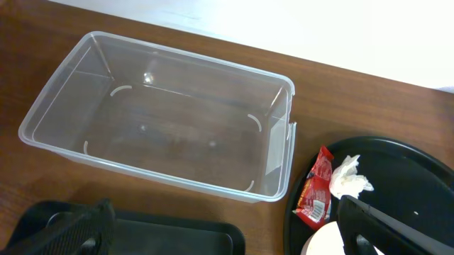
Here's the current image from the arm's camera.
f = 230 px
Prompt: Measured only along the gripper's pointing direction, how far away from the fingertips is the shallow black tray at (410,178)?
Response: About 252 millimetres

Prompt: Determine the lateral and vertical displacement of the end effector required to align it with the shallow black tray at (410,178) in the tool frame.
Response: 323 millimetres right, 185 millimetres down

